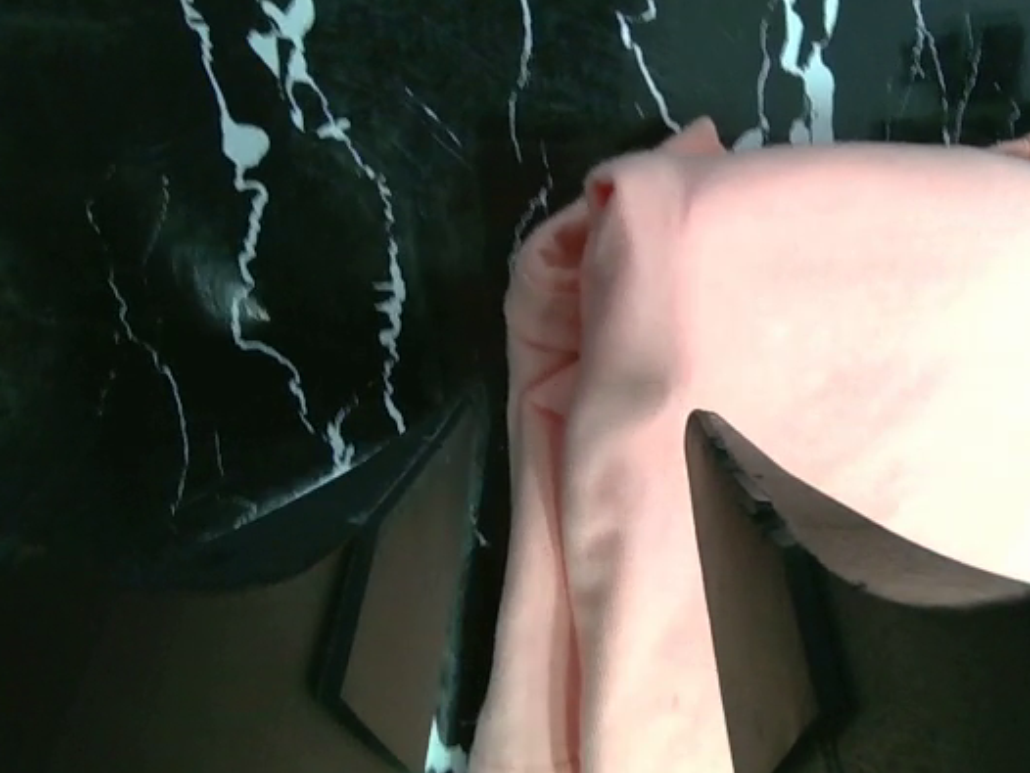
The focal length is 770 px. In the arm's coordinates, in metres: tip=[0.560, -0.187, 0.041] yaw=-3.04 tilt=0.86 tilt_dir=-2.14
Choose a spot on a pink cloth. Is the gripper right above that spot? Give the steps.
Pink cloth: at (888, 310)
Where the gripper would land: (578, 427)
Error right in the picture ~ 0.083 m
Error up in the picture ~ 0.016 m
Picture right, in the arm's axes = (cos(yaw), sin(yaw)) = (cos(-3.04), sin(-3.04)) = (-0.995, -0.101)
Picture up, in the arm's axes = (-sin(yaw), cos(yaw)) = (0.101, -0.995)
Move = error right * picture right + error up * picture up = 0.083 * (-0.995, -0.101) + 0.016 * (0.101, -0.995) = (-0.081, -0.024) m
Goal = tip + move = (0.560, -0.187) + (-0.081, -0.024) = (0.479, -0.211) m
Distance to move = sqrt((-0.081)**2 + (-0.024)**2) = 0.084 m
Lined up (within 0.02 m)? 0.084 >= 0.02, so no
